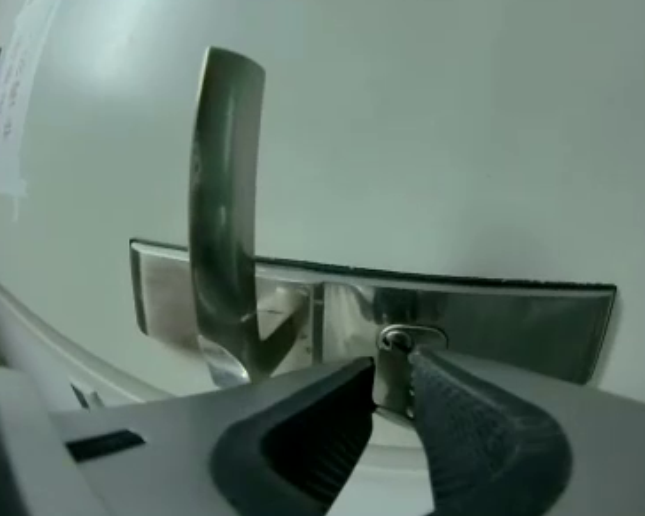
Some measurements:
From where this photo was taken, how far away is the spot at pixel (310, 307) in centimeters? 14.9
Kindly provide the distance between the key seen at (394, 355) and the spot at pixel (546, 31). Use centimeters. 21.4
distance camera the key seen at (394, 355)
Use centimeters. 14.8
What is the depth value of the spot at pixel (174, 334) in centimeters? 18.8
